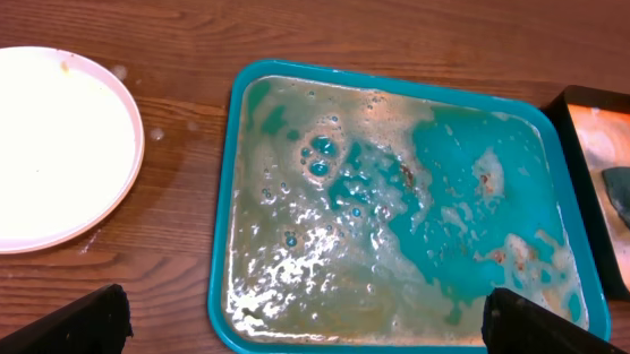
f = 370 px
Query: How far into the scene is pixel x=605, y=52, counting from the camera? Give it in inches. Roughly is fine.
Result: 24in
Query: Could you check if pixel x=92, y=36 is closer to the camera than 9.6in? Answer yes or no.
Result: no
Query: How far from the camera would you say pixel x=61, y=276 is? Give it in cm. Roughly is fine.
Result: 29cm
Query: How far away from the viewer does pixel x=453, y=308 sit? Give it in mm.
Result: 368mm
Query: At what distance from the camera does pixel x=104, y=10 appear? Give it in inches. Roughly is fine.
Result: 16in
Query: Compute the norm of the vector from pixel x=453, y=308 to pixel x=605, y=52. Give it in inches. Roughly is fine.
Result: 21in
